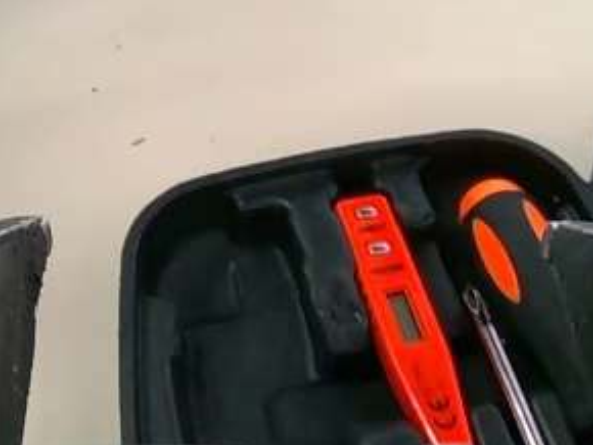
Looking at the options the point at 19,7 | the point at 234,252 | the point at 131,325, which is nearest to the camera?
the point at 131,325

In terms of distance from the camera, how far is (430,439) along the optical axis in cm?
20.3

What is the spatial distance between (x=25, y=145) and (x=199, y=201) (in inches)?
3.60

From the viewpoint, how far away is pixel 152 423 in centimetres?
19.9

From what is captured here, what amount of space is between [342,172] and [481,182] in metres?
0.044

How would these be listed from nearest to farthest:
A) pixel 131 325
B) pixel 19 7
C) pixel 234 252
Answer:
1. pixel 131 325
2. pixel 234 252
3. pixel 19 7

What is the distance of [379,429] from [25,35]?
0.237 m

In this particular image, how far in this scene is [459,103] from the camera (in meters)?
0.316

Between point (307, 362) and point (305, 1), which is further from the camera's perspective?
point (305, 1)

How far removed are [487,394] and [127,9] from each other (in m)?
0.233

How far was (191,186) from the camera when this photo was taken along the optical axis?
0.802 feet

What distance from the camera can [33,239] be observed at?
9.6 cm

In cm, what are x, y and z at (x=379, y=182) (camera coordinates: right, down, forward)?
(2.6, -1.2, 25.6)

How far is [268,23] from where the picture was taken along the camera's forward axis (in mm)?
350

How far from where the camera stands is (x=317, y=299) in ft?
0.754

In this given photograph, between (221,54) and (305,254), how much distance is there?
0.424 feet

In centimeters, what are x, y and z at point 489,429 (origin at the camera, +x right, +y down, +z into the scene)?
(4.9, 5.2, 20.8)

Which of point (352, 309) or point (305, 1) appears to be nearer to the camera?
point (352, 309)

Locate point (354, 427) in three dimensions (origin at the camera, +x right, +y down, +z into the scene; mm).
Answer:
(15, 52, 207)

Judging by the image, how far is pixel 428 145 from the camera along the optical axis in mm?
261

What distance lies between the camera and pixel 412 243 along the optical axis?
0.827ft

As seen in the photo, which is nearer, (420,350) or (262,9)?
(420,350)

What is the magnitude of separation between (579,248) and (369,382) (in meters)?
0.139
